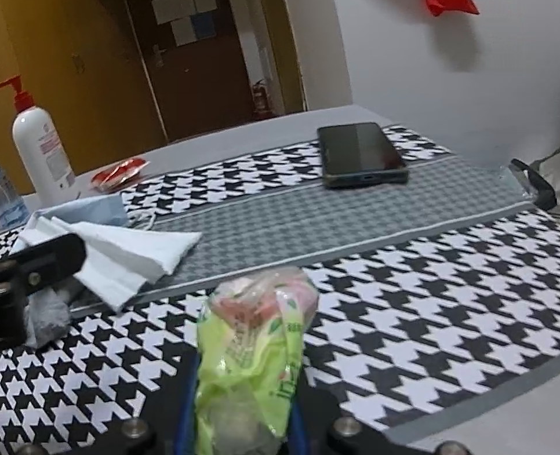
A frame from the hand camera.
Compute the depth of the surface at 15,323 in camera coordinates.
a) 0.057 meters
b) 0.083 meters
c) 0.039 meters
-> b
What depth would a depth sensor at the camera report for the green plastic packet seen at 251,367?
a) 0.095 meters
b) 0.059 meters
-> a
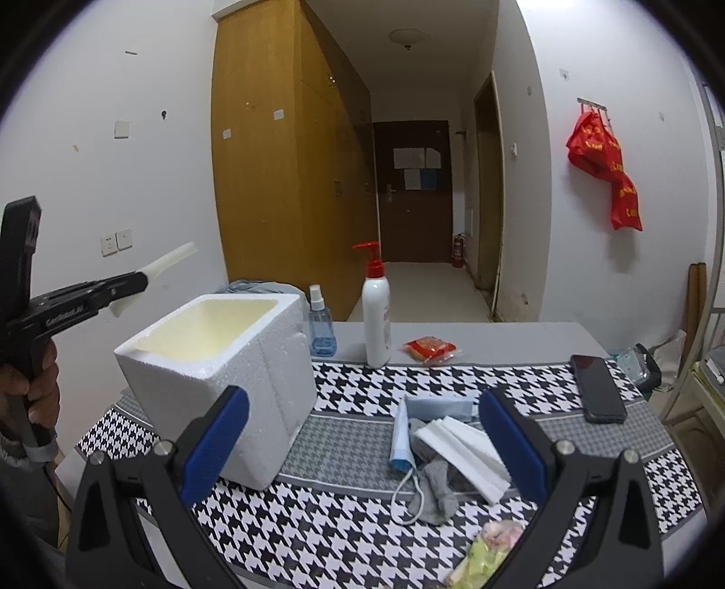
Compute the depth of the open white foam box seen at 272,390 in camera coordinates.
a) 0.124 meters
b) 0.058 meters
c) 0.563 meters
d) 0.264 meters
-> d
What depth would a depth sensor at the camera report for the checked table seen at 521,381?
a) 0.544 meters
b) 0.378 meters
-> b
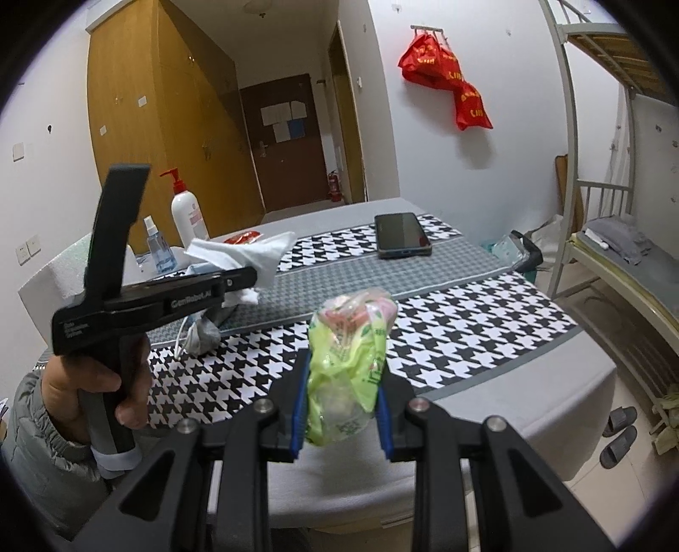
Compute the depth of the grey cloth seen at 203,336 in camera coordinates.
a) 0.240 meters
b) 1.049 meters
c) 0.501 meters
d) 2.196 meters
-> a
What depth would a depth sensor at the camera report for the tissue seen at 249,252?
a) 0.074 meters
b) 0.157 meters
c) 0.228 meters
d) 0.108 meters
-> c
